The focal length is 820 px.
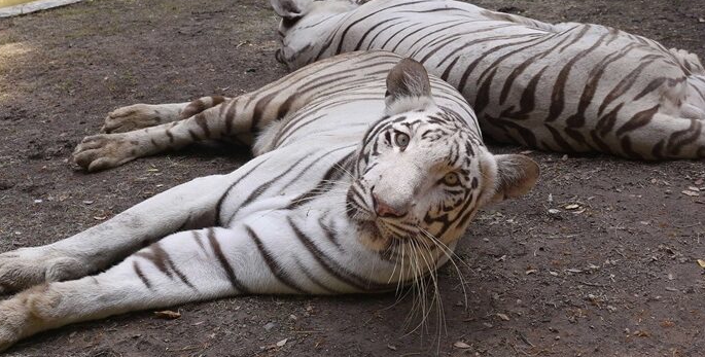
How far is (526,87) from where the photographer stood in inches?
138

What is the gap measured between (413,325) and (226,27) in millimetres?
4046

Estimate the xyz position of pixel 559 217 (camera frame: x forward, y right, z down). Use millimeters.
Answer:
(3019, 766, 145)

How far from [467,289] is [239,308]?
0.70 m

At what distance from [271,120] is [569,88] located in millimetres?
1259

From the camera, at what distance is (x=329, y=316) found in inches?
94.4

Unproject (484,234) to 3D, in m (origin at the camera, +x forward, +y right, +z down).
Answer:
(2.90, 0.47, 0.20)

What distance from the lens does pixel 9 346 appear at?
2.21 metres

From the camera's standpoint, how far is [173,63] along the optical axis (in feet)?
16.7

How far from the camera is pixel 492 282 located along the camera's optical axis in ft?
8.54

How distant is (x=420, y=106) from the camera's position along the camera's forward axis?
7.82ft

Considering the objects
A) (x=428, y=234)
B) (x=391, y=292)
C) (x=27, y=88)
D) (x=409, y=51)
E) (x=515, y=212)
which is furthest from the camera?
(x=27, y=88)

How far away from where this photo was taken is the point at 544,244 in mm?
2831

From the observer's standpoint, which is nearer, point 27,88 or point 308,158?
point 308,158

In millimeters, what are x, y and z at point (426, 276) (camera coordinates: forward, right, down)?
(2557, 231, 304)

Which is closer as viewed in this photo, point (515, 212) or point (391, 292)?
point (391, 292)

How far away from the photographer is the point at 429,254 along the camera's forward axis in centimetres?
225

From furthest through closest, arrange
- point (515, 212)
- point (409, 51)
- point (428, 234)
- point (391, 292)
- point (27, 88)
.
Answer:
1. point (27, 88)
2. point (409, 51)
3. point (515, 212)
4. point (391, 292)
5. point (428, 234)

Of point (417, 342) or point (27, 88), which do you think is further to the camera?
point (27, 88)

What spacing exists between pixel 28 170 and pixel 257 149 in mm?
991

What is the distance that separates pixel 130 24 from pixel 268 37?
1167 mm

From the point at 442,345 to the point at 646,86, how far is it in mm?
1650

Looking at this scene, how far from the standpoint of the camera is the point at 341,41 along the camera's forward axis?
4.37 m
